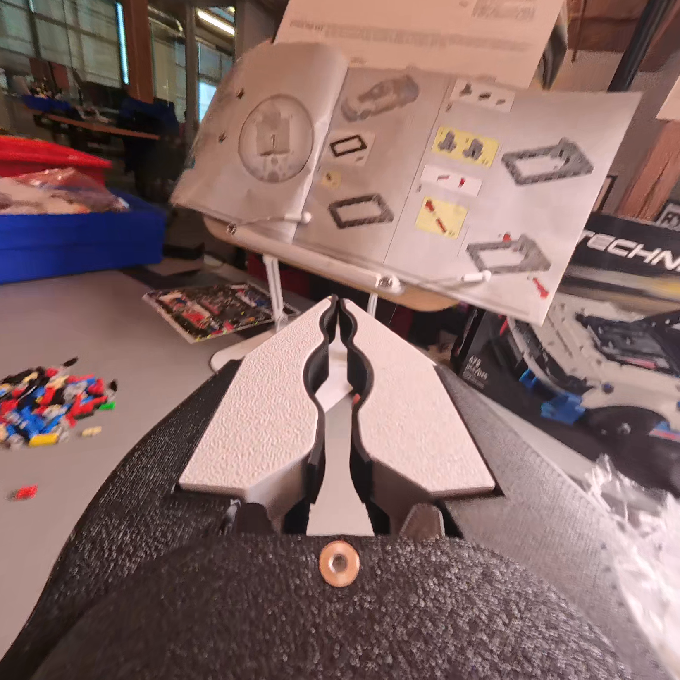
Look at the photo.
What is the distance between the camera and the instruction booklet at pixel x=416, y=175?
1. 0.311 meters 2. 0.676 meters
1.
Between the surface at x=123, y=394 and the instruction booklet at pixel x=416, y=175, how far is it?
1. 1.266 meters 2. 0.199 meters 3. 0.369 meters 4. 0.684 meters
3.
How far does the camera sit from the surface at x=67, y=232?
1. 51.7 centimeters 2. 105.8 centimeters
1.
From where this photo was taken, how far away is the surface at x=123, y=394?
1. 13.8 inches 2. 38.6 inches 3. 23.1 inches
1.
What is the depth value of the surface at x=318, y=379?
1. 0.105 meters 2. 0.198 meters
1.
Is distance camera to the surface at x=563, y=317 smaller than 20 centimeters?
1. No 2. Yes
1.
